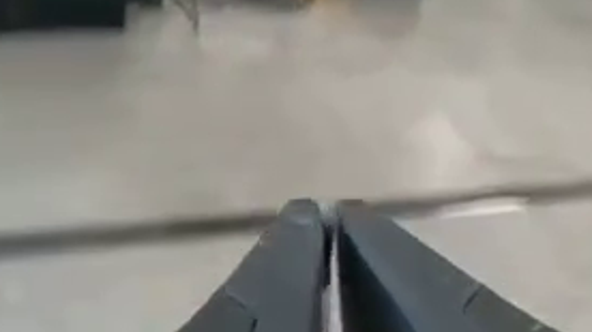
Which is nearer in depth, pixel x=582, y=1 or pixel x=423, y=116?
Pixel x=423, y=116.
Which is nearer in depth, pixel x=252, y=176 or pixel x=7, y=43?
Pixel x=252, y=176.
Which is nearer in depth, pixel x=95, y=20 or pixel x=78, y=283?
Pixel x=78, y=283.
